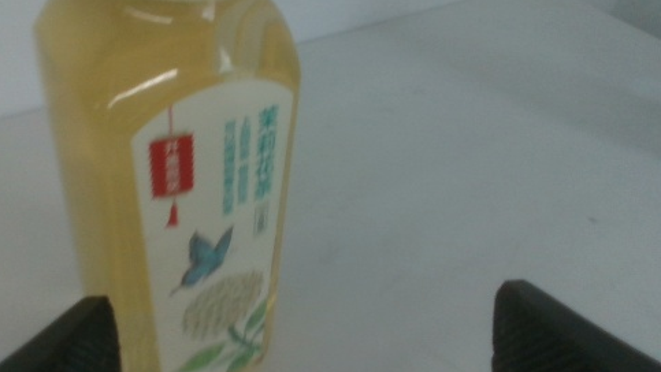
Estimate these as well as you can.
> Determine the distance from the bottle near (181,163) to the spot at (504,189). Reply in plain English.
Looks like 22.6 centimeters.
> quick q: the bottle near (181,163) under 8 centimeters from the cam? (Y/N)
N
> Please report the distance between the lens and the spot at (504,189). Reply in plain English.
Looks like 33.4 centimeters.
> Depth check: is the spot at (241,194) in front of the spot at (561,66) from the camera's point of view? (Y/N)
Y
